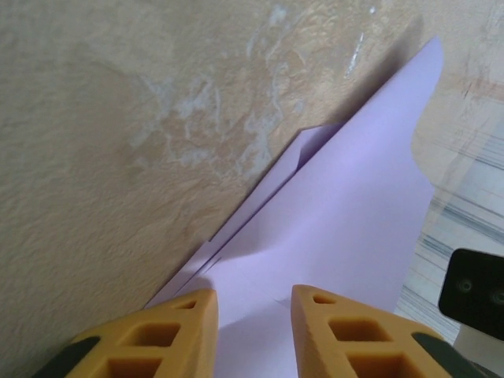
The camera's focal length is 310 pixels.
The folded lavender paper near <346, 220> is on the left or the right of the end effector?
Right
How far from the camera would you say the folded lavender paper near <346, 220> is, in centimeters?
Roughly 13.1 cm
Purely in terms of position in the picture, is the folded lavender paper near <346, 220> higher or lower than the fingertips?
Higher
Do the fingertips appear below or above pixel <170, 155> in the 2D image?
Below
